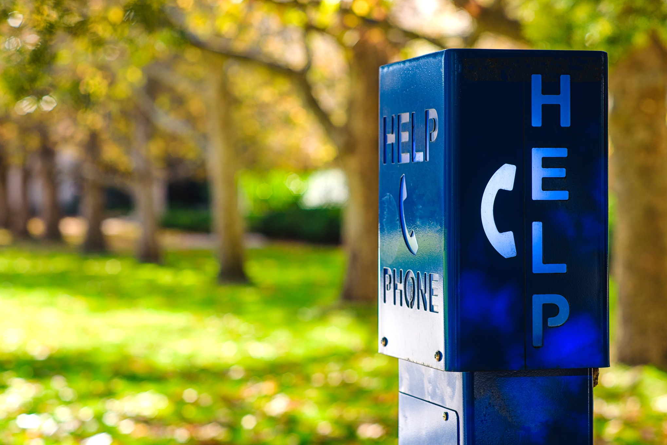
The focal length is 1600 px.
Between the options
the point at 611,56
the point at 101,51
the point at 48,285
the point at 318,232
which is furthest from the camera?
the point at 318,232

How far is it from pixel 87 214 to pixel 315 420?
3107 centimetres

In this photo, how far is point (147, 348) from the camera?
17941 mm

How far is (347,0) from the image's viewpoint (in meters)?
11.9

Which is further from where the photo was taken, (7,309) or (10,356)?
(7,309)

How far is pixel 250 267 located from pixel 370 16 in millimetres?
22485

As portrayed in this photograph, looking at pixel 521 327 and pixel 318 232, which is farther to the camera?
pixel 318 232

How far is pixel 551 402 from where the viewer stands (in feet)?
14.8

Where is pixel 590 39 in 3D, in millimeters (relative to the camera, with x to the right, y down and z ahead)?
(1825, -1306, 11357)

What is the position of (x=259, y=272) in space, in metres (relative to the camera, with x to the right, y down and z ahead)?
(-1.64, 1.11, 35.38)

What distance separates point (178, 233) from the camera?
2327 inches

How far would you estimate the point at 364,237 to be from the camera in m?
22.3

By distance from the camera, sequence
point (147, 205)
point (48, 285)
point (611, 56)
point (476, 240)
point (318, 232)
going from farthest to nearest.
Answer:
point (318, 232) → point (147, 205) → point (48, 285) → point (611, 56) → point (476, 240)

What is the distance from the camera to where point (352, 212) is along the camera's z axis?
2266cm

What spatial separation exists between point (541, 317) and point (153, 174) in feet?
112

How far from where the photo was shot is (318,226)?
50.0 m

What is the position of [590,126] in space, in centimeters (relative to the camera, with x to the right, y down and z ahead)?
(72, -27, 446)

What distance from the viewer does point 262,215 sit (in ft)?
181

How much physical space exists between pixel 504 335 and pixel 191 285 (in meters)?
25.8

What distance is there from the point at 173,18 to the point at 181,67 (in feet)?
46.0

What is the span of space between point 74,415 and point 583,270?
26.8ft

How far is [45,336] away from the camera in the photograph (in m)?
19.3

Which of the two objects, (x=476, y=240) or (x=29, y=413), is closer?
(x=476, y=240)
